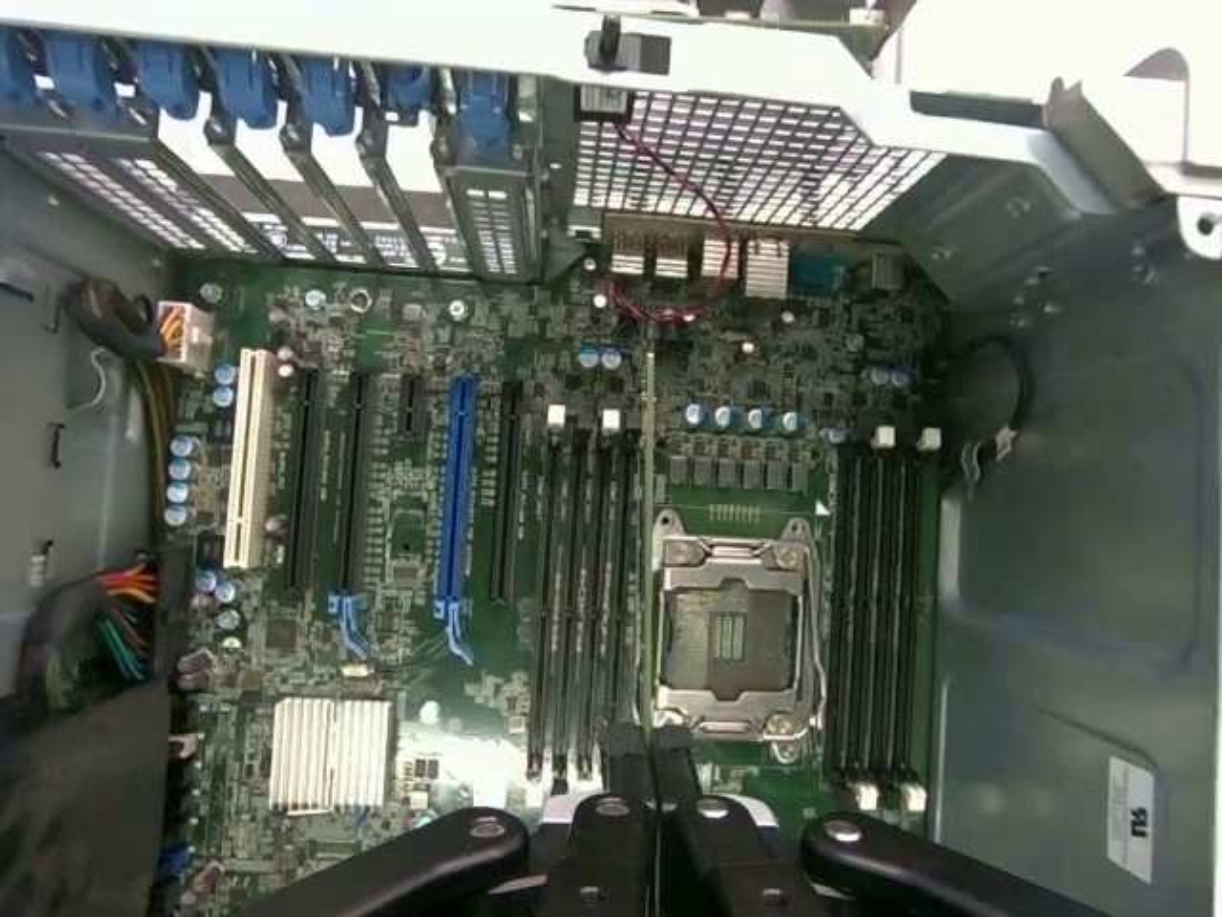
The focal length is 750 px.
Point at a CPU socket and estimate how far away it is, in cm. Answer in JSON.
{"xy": [739, 673], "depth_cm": 31.4}
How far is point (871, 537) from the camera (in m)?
0.32
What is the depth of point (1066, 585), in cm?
24.7
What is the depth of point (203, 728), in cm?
29.8
